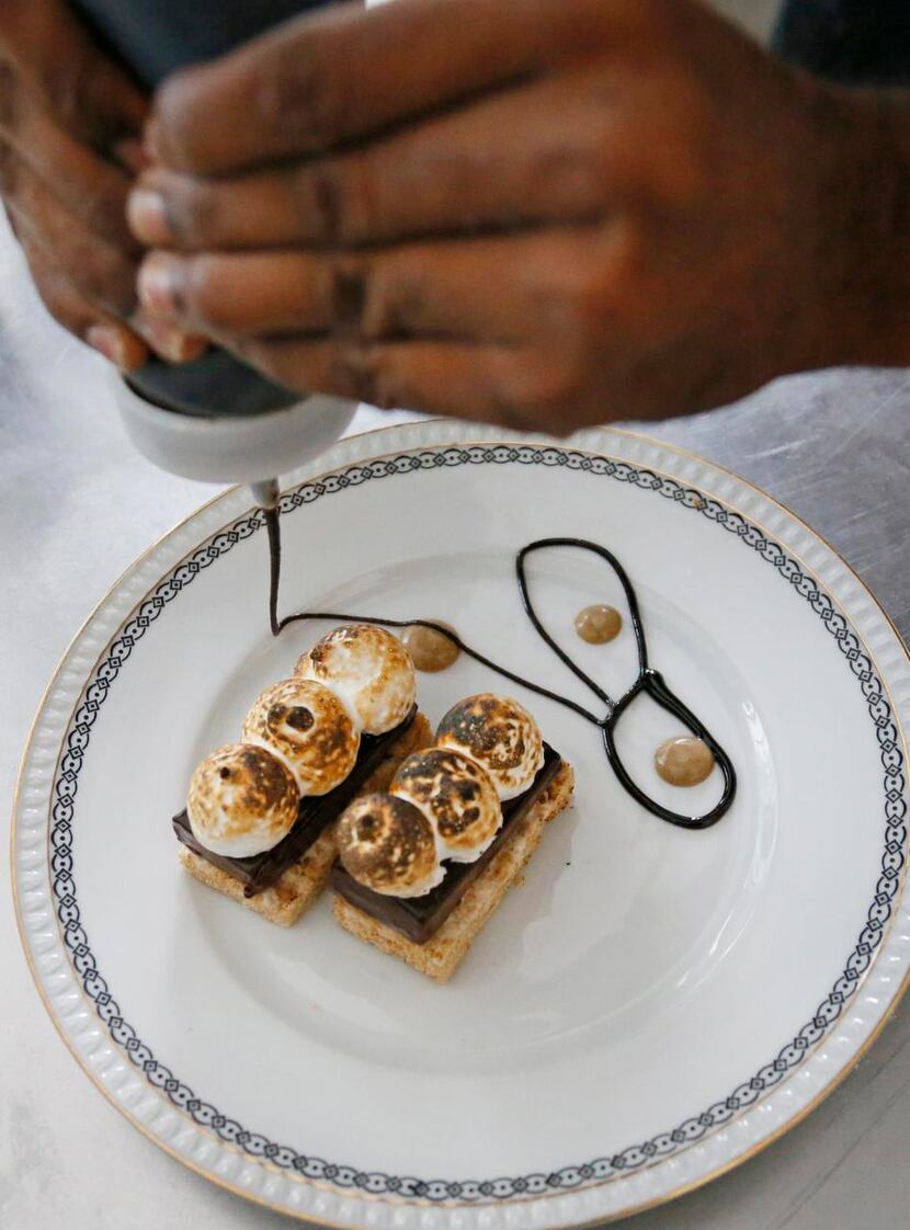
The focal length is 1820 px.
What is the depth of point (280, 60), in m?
0.295
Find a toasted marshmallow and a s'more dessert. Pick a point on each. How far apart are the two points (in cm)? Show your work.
Toasted marshmallow: at (305, 733), depth: about 47.2 cm
S'more dessert: at (302, 772), depth: about 47.1 cm
Offset in the image plane: about 1.0 cm
Depth offset = 47.2 - 47.1 = 0.1 cm
Total distance = sqrt(offset in the image plane^2 + depth offset^2) = sqrt(1.0^2 + 0.1^2) = 1.0 cm
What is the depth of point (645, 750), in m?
0.501
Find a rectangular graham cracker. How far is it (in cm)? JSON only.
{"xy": [317, 853], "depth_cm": 48.2}
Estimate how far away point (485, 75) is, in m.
0.295
